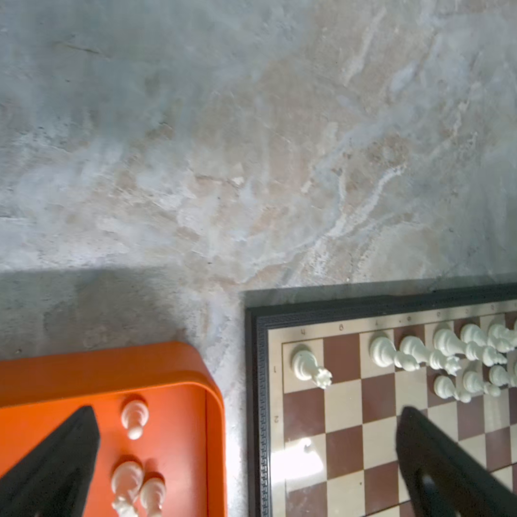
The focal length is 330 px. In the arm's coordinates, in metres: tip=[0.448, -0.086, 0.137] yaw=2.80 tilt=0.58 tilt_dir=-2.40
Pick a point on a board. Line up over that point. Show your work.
Board: pixel (342, 419)
Going straight down, the gripper lands at: (186, 326)
Error right in the picture ≈ 0.109 m
Error up in the picture ≈ -0.066 m
Picture right, in the arm's axes = (cos(yaw), sin(yaw)) = (cos(2.80), sin(2.80)) = (-0.942, 0.335)
Picture up, in the arm's axes = (-sin(yaw), cos(yaw)) = (-0.335, -0.942)
Move = error right · picture right + error up · picture up = 0.109 · (-0.942, 0.335) + (-0.066) · (-0.335, -0.942) = (-0.081, 0.099) m
Goal = tip + move = (0.448, -0.086) + (-0.081, 0.099) = (0.367, 0.013) m
Length of the move = √((-0.081)² + 0.099²) = 0.128 m
Already lined up (within 0.02 m)? 0.128 ≥ 0.02, so no
